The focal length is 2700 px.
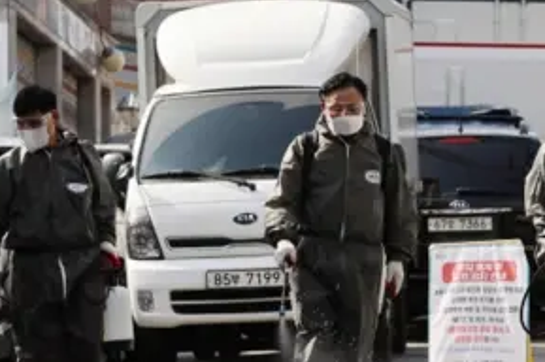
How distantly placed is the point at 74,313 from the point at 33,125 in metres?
0.95

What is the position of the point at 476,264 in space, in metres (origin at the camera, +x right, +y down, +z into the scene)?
(1.24, 0.51, 16.42)

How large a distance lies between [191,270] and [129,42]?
3186 cm

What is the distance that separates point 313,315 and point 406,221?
0.69 metres

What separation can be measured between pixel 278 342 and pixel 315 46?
258 cm

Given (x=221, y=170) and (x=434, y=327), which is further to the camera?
(x=221, y=170)

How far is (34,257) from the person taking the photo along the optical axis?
1326 cm

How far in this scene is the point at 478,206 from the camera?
79.5 ft

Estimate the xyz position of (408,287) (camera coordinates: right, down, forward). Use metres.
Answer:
(1.19, 0.94, 23.65)

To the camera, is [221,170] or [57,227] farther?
[221,170]

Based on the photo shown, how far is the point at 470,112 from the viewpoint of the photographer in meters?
27.6

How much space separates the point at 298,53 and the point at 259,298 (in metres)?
2.09

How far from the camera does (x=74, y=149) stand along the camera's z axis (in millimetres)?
13401

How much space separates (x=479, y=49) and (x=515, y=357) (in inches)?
566

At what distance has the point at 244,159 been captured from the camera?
20201mm

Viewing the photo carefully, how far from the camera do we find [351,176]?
13.2 metres

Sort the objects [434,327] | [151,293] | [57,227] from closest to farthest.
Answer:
1. [57,227]
2. [434,327]
3. [151,293]

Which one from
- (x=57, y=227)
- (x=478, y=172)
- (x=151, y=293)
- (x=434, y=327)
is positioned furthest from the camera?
(x=478, y=172)

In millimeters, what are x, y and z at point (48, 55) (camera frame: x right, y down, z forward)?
(-3284, -1837, 39673)

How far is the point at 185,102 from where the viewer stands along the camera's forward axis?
20624 mm

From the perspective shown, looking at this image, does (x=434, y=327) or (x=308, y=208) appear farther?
(x=434, y=327)

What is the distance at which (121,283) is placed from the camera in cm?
1785

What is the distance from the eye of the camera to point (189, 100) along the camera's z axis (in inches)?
812
